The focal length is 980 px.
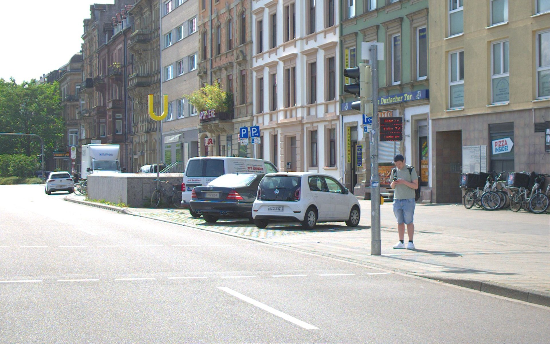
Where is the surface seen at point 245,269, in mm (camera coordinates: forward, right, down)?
(14173, -400, 1446)

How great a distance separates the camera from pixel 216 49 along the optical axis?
2780 inches

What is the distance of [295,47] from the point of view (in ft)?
180

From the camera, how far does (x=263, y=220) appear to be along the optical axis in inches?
1028

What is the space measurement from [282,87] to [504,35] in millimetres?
25085

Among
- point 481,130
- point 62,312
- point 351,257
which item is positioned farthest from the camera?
point 481,130

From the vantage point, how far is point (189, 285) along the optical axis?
1236cm

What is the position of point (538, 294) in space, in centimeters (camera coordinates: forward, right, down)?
(1117, 303, 142)

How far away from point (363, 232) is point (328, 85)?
26.8 m

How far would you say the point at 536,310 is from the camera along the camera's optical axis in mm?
10554

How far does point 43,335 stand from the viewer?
28.2 ft

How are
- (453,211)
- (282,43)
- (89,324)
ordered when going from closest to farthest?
(89,324) < (453,211) < (282,43)

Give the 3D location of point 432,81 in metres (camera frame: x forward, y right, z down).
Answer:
(39.14, 6.35, -3.44)

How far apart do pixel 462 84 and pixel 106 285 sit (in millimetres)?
26841

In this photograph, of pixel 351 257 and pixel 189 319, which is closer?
pixel 189 319

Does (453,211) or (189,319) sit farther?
(453,211)

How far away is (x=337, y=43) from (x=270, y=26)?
40.2 feet

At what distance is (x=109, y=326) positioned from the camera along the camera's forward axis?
9145mm

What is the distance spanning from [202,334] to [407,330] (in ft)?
6.27

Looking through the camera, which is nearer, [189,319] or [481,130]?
[189,319]

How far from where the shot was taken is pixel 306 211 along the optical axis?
2522 centimetres

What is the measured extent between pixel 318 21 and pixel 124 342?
44829 millimetres

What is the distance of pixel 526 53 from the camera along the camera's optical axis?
32617mm
